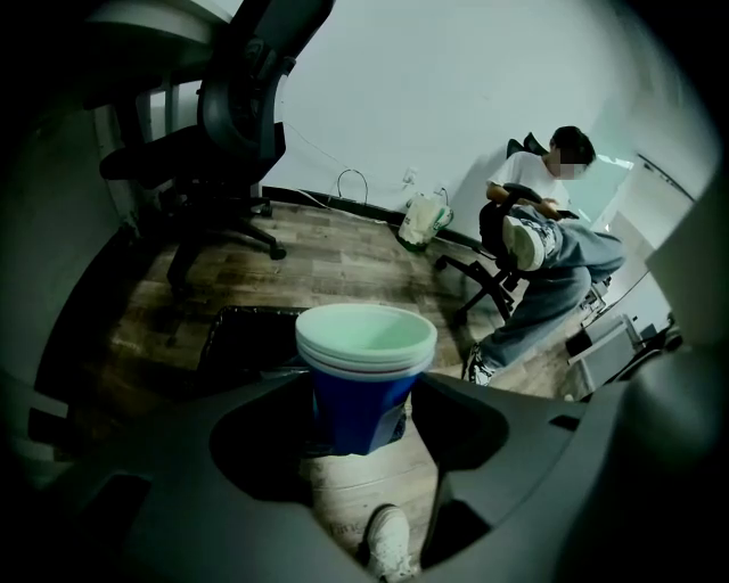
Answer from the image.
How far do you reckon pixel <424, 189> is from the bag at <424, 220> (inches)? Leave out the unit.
12.3
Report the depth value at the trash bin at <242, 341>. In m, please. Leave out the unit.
0.242
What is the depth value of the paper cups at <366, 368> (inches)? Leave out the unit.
2.2
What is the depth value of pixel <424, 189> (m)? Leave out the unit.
1.042
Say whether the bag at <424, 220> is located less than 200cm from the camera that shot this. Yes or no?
yes
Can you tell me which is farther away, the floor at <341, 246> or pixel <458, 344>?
floor at <341, 246>
